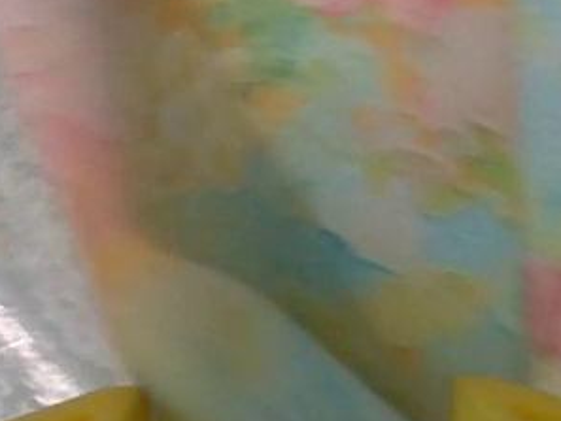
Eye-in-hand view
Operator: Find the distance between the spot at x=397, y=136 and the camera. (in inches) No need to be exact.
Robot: 5
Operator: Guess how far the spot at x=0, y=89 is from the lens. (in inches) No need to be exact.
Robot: 5
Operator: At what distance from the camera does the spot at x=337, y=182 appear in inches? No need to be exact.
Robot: 5
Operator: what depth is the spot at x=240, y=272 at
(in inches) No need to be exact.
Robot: 5
